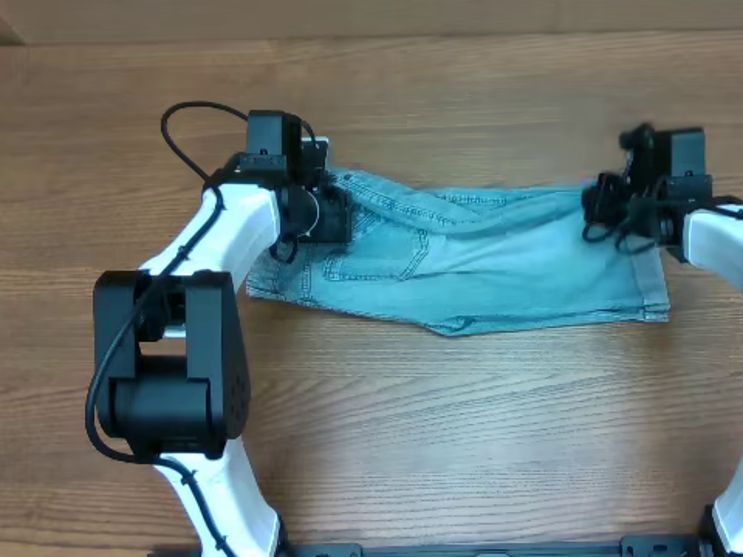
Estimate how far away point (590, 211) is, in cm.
88.5
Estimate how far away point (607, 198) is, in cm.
87.7
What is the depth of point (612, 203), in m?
0.88
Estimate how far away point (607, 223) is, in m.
0.89
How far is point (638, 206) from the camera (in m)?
0.84
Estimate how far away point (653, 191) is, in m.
0.84
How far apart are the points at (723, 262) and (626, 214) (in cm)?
22.9
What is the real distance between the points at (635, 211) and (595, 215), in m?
0.05
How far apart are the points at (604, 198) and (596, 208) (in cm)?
1.5
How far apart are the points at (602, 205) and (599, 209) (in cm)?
0.7
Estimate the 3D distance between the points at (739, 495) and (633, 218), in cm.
34.4
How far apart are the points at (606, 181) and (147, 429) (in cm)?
59.1
